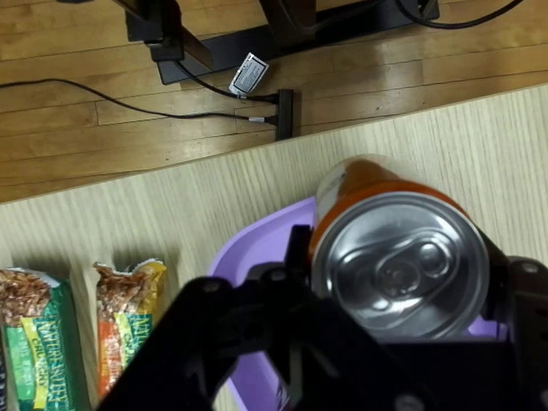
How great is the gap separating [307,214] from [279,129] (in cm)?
69.1

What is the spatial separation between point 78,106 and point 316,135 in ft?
3.030

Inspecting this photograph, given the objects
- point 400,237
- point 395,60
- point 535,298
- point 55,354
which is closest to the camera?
point 535,298

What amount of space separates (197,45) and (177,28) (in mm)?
78

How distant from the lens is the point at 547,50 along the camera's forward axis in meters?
0.907

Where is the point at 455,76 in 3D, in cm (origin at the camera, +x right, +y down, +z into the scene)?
(42.3, -30.0, 93.7)

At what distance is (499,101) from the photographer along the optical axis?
0.266 m

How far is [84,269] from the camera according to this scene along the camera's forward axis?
1.017 ft

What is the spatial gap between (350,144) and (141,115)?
33.38 inches

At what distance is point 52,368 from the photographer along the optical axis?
298mm

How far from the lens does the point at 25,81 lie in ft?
3.406

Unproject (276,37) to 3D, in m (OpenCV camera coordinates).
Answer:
(0.006, -0.319, 0.788)

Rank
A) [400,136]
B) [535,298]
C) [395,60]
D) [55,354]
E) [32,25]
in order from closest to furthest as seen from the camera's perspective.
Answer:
[535,298], [400,136], [55,354], [395,60], [32,25]

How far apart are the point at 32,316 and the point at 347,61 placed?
847 mm

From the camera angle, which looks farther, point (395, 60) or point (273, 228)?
point (395, 60)

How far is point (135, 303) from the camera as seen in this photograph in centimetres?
28.4

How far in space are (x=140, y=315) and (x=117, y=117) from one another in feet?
2.785

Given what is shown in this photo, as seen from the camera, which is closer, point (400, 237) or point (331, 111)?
point (400, 237)

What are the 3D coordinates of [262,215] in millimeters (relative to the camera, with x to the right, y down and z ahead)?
(-7, 7, 293)

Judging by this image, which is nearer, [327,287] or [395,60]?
[327,287]

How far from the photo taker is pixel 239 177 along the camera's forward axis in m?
0.290

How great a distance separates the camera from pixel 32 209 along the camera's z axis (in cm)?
30.6

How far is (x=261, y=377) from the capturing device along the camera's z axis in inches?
12.01
